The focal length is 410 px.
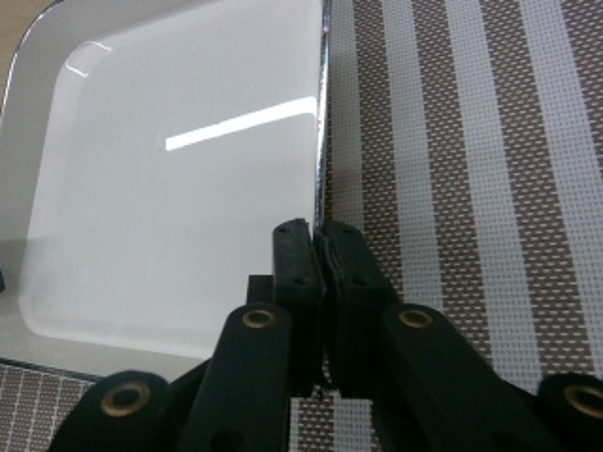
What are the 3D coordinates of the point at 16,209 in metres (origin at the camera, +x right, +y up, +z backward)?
(-0.123, 0.007, -0.168)

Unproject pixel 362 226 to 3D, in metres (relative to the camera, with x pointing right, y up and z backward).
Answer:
(0.021, 0.000, -0.141)

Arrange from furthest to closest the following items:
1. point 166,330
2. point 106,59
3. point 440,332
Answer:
1. point 106,59
2. point 166,330
3. point 440,332

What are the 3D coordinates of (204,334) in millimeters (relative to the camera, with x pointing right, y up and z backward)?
(-29, -32, -119)

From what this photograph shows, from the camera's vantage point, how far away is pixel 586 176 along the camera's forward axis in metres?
0.121

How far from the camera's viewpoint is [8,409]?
175mm

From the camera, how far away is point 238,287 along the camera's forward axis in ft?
0.391

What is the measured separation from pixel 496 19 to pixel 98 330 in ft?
0.588

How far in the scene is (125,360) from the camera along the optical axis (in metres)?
0.123

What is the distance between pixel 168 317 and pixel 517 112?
0.129 m

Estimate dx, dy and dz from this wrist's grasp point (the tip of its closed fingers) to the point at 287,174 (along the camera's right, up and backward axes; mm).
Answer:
(-6, 22, -10)

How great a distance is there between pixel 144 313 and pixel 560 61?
0.516 ft

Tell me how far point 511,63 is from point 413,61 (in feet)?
0.106

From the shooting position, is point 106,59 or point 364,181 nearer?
point 364,181

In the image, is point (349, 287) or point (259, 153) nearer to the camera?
point (349, 287)

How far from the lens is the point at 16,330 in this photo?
0.157 meters

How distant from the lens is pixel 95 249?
15.7cm

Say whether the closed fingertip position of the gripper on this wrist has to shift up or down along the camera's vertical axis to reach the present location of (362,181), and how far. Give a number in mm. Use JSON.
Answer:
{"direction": "up", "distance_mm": 22}

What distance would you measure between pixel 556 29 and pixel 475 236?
0.074 metres

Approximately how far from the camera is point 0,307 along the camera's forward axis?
0.160 metres

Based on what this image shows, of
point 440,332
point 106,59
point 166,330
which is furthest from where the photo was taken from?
point 106,59

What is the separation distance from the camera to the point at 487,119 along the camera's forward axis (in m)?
0.137

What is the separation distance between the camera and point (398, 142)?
14.6cm

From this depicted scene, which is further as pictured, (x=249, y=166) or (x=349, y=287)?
(x=249, y=166)

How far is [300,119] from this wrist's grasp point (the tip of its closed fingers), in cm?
4.2

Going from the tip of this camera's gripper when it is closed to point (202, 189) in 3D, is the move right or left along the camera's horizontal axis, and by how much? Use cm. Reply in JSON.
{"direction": "left", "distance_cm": 3.6}

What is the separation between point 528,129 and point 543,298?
0.172ft
